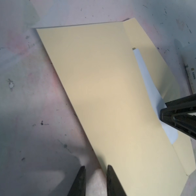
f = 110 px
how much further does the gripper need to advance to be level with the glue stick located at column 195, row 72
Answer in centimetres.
12.4

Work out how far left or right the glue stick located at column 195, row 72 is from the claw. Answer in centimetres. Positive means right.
17.0

